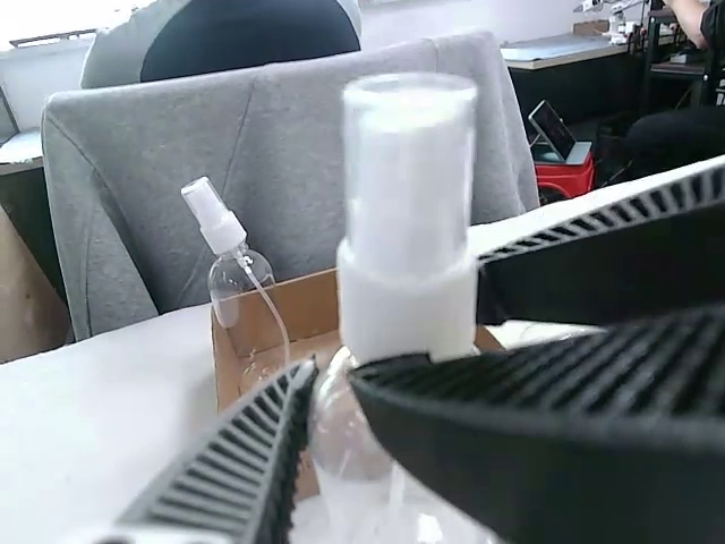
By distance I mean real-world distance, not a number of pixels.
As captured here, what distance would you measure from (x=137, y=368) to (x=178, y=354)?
0.034 metres

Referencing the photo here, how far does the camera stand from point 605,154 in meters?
1.759

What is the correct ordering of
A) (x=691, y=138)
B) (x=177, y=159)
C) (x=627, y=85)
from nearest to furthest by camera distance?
(x=177, y=159) → (x=691, y=138) → (x=627, y=85)

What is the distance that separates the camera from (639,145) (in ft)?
5.254

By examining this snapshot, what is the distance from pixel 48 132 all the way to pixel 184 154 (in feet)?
0.392

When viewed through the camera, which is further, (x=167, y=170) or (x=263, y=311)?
(x=167, y=170)

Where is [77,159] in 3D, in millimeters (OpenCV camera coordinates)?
(-265, -106, 475)

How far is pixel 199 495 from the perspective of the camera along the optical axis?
0.267 feet

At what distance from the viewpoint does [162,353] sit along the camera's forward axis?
17.46 inches

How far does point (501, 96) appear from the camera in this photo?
574mm

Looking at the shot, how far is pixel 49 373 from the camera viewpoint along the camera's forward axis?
1.476 ft

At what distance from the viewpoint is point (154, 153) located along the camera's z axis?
48.6 cm

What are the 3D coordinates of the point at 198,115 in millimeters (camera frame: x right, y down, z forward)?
(-155, -149, 482)

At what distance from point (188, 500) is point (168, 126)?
0.463 meters

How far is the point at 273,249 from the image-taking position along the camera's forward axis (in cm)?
54.2

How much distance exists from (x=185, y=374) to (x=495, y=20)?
2435 mm

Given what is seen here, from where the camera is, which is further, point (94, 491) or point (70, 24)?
point (70, 24)

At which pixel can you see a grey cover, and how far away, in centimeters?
(284, 147), 50.6 centimeters
